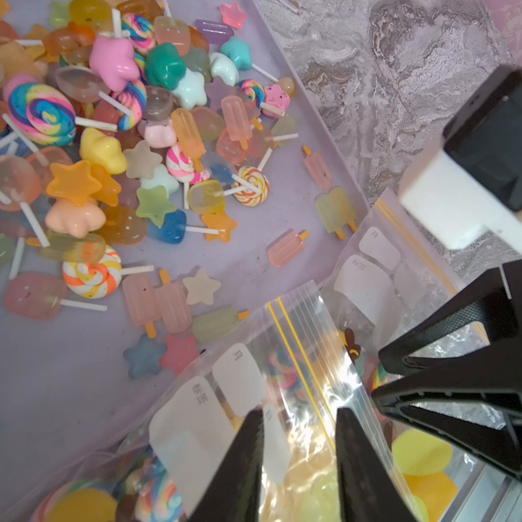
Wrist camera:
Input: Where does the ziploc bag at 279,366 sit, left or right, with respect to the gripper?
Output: left
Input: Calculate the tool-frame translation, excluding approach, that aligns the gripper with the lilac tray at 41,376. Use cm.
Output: 12.8 to the left, 2.7 down
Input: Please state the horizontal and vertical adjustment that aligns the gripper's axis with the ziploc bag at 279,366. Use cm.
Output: 1.1 to the left, 2.1 down
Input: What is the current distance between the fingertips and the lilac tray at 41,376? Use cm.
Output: 13.8
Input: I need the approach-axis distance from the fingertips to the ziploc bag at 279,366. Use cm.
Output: 4.2
